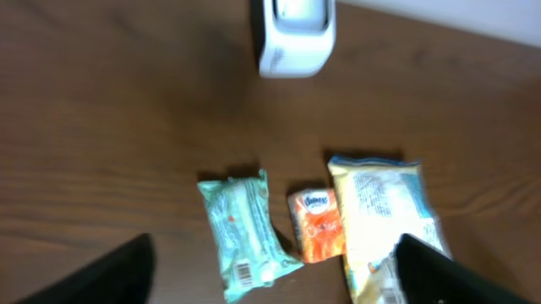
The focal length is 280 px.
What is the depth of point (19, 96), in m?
0.265
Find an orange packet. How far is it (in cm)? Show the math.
Location: (313, 203)
Opposite edges: (309, 190), (325, 258)
Size in pixels = √((325 − 309)² + (258 − 190)²) = 70 px
Real size ≈ 7.6 cm
Depth = focal length × real size ÷ size in pixels = 280 × 7.6 ÷ 70 = 30.4 cm
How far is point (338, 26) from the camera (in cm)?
42.2
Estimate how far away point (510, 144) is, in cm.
49.3
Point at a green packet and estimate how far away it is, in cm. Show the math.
Location: (256, 262)
Opposite edges: (239, 179), (264, 286)
Size in pixels = √((264 − 239)² + (286 − 179)²) = 110 px
Real size ≈ 11.1 cm
Depth = focal length × real size ÷ size in pixels = 280 × 11.1 ÷ 110 = 28.3 cm
